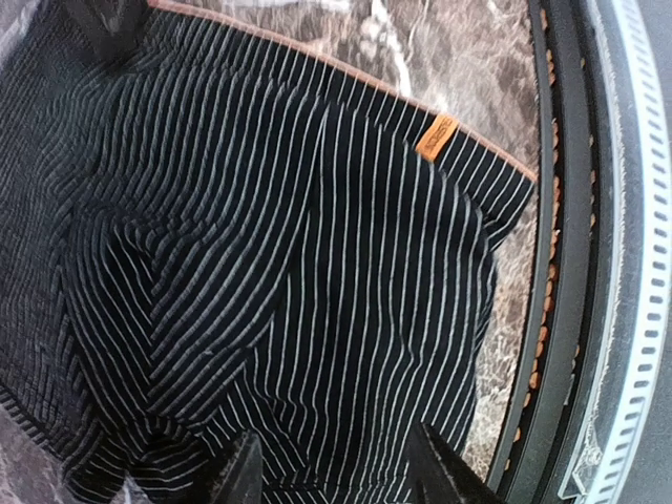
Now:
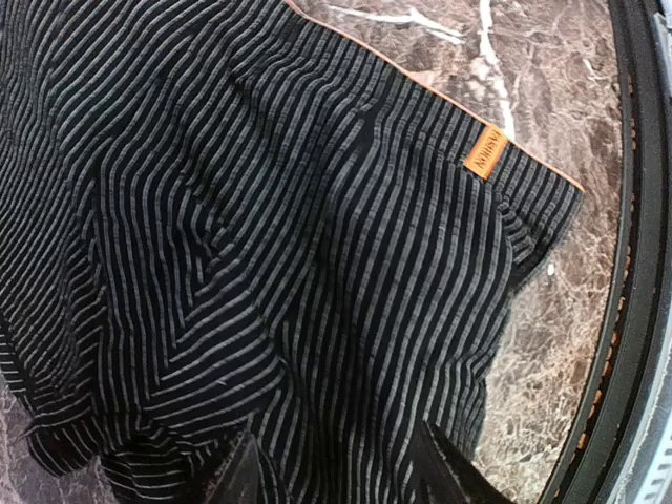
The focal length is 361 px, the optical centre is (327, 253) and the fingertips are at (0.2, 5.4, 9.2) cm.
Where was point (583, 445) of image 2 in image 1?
[536, 385]
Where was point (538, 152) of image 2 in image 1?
[438, 97]
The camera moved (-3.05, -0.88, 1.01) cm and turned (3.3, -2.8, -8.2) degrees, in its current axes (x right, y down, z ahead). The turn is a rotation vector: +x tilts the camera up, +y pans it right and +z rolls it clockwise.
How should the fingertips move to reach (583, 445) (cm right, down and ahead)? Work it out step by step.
Same point in image 1: (536, 385)
Lens distortion: too large to triangulate
Estimated depth ~ 13.7 cm
Right of the camera ~ 13.5 cm
Down from the camera ~ 10.1 cm
Offset = (right, down, depth) - fingertips = (13.5, 10.1, 13.7) - (0.2, 5.4, 9.2) = (13.3, 4.7, 4.5) cm
Between the fingers? no
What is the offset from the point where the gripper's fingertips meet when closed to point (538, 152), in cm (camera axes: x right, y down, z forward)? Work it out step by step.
Same point in image 1: (438, 97)
Lens distortion: too large to triangulate
Estimated depth ~ 15.0 cm
Right of the camera ~ 10.3 cm
Down from the camera ~ -4.9 cm
Offset = (right, down, depth) - fingertips = (10.3, -4.9, 15.0) - (0.2, 5.4, 9.2) = (10.1, -10.3, 5.8) cm
Between the fingers? no
